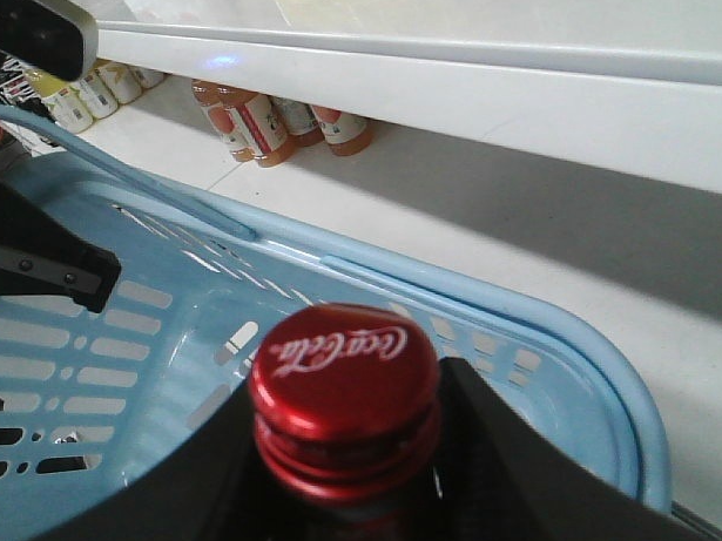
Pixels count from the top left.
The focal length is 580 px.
Q1. How far off is the spot at pixel (636, 150) from whoever took this picture in cm?
A1. 17.5 centimetres

Q2. How far off is the spot at pixel (680, 385) from the spot at pixel (699, 318) in cm?
A2. 6.4 centimetres

Q3. Checking: how far is the spot at pixel (460, 438) from my camera right now in cm?
A3. 9.4 centimetres

